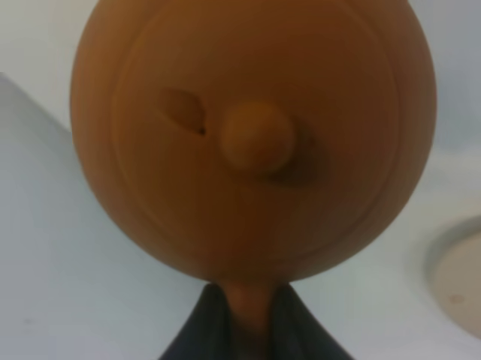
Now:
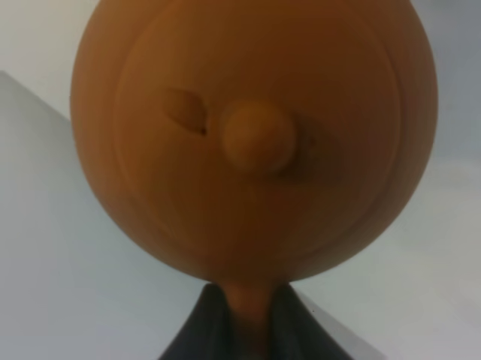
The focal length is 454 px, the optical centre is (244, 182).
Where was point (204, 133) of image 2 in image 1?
moved
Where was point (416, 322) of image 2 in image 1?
[330, 293]
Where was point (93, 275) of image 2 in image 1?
[6, 231]
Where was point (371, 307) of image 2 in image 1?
hidden
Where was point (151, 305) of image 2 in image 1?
[68, 266]
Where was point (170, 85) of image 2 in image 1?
moved
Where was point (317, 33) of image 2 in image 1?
out of view
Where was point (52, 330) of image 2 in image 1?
out of view
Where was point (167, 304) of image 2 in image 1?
[86, 266]
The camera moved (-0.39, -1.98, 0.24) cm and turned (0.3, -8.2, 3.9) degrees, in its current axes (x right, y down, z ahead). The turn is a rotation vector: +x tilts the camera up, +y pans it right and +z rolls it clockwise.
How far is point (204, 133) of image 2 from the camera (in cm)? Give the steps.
Same point in image 1: it moved, so can't triangulate
Estimated depth: about 9.0 cm
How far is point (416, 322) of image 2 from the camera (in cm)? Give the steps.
Same point in image 1: (330, 293)
Lens distortion: small
Corrected for the turn = (330, 293) rotated by (-0.3, 8.2, -3.9) degrees = (408, 291)
Parallax in y = 291 - 322 = -31 px
Pixels from centre = 291 - 182 = 109 px
Depth = (focal length * move down - pixels from centre * move ahead) / parallax = (454 * (-1.98) - 109 * 0.24) / (-31) = (-898.92 - 26.16) / (-31) = -925.08 / (-31) = 29.8 cm
